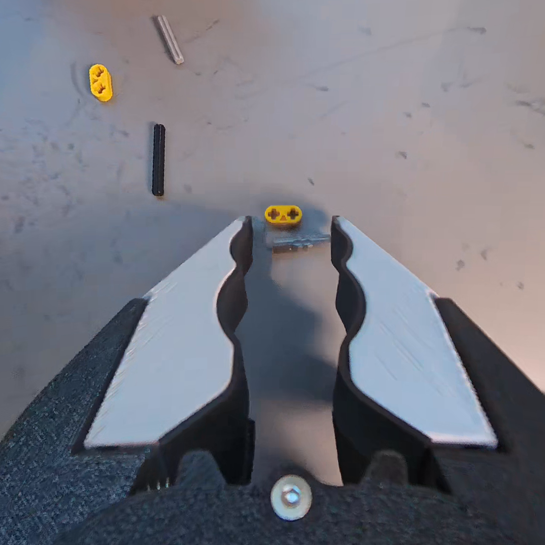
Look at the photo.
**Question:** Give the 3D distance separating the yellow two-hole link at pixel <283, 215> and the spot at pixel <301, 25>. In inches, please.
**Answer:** ~3.7 inches

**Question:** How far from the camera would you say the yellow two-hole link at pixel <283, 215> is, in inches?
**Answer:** ~6.1 inches

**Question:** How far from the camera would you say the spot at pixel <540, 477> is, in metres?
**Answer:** ~0.057 metres

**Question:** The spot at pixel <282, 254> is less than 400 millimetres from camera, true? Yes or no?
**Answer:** Yes

